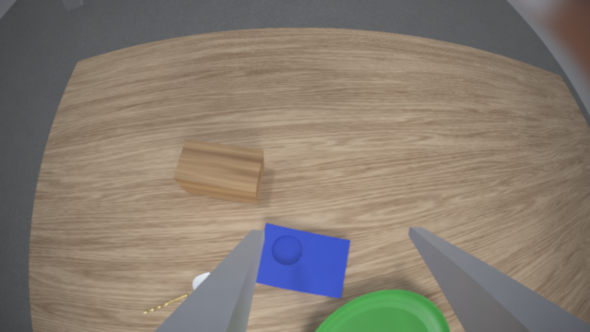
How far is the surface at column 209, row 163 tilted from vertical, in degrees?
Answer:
approximately 90 degrees
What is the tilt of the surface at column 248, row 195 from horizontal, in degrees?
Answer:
approximately 90 degrees
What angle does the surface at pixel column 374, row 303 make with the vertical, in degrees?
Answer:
approximately 68 degrees
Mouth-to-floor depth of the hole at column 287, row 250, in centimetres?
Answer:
approximately 0.6 cm
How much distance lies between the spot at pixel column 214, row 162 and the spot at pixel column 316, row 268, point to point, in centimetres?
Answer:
approximately 13.2 cm
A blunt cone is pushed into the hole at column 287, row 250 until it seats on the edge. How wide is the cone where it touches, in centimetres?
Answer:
approximately 2.8 cm
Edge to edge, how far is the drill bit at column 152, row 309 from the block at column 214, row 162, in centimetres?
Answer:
approximately 9.9 cm
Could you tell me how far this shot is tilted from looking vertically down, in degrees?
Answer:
approximately 25 degrees
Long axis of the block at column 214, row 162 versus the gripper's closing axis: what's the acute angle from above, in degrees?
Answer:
approximately 6 degrees
